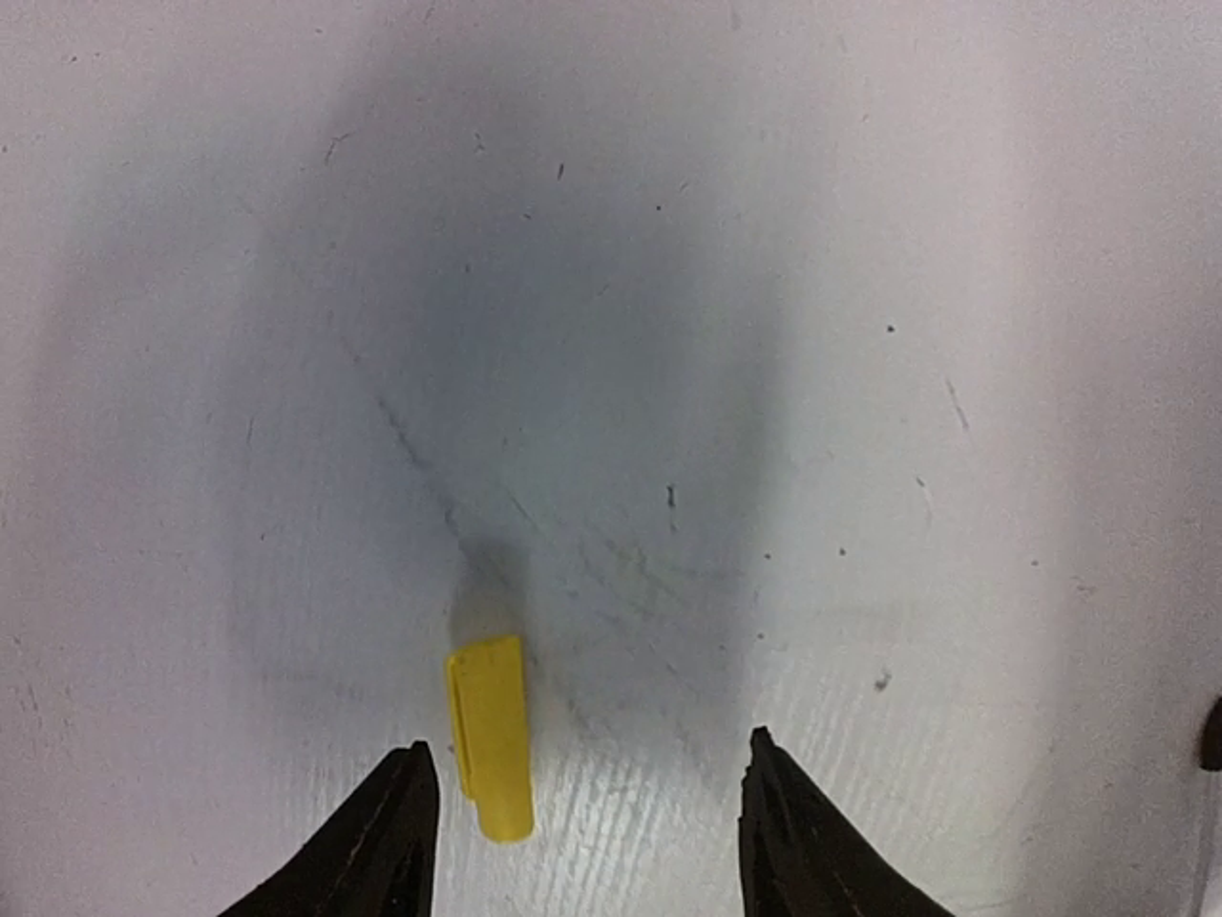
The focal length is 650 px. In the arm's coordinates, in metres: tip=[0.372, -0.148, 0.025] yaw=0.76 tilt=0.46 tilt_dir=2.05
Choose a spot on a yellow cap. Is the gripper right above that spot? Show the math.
Yellow cap: at (485, 682)
Going straight down, the gripper lands at: (578, 713)
Offset right in the picture ~ -0.017 m
Offset up in the picture ~ 0.008 m
Picture right, in the arm's axes = (cos(yaw), sin(yaw)) = (cos(0.76), sin(0.76)) = (0.725, 0.689)
Picture up, in the arm's axes = (-sin(yaw), cos(yaw)) = (-0.689, 0.725)
Move = offset right * picture right + offset up * picture up = -0.017 * (0.725, 0.689) + 0.008 * (-0.689, 0.725) = (-0.018, -0.006) m
Goal = tip + move = (0.372, -0.148) + (-0.018, -0.006) = (0.354, -0.154) m
Length of the move = sqrt((-0.018)**2 + (-0.006)**2) = 0.019 m
Lined up (within 0.02 m)? 0.019 < 0.02, so yes
